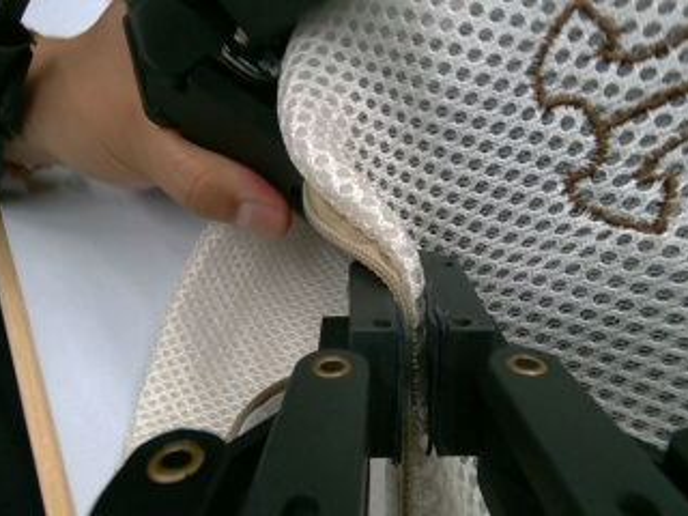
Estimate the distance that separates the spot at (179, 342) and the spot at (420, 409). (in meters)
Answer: Roughly 0.117 meters in a straight line.
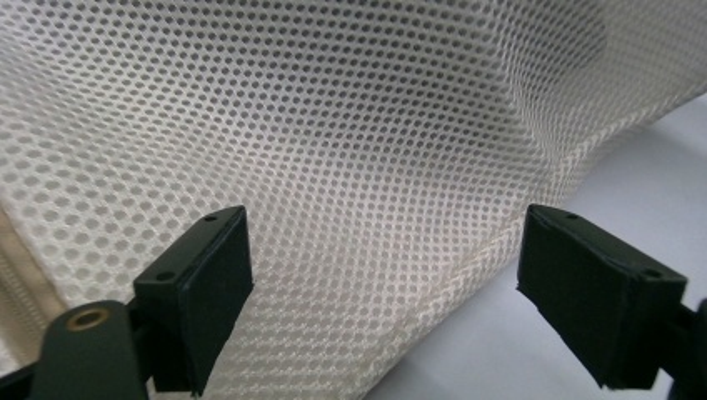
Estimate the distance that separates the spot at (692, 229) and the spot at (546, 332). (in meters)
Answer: Roughly 0.133 meters in a straight line.
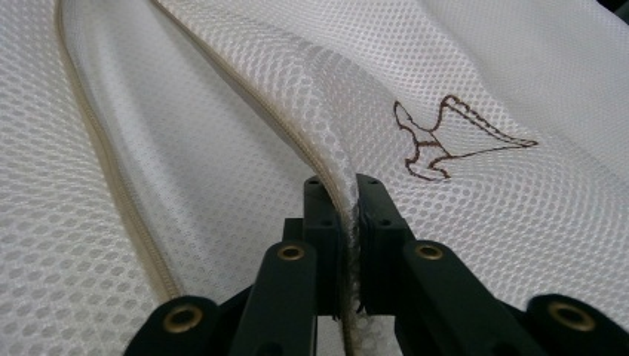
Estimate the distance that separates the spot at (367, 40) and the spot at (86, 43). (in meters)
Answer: Roughly 0.162 meters in a straight line.
